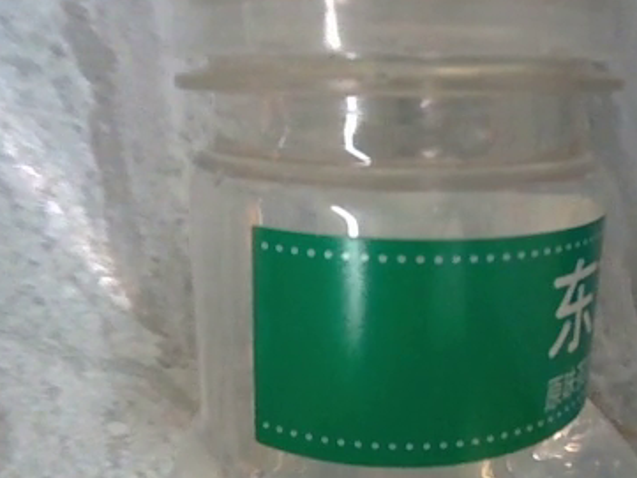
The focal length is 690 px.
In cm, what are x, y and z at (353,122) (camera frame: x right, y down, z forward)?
(0.4, -1.2, 7.0)

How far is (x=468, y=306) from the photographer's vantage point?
0.060m

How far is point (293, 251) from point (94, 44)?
0.051m

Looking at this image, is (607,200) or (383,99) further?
(607,200)

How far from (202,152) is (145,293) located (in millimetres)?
23

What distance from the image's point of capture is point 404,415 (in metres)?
0.061

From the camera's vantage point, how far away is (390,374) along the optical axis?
2.39 inches

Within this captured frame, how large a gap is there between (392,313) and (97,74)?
59mm

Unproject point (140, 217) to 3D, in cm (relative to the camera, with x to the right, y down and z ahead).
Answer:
(-2.5, -0.3, 10.1)

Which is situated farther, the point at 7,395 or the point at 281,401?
the point at 7,395

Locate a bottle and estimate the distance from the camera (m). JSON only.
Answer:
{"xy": [404, 390], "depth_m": 0.061}

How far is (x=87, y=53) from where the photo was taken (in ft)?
0.316

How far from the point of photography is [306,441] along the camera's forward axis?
0.211ft

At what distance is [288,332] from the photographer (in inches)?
2.51

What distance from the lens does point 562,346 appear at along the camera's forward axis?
0.064 m

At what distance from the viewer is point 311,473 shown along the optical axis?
0.221 feet

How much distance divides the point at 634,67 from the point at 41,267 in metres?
0.088
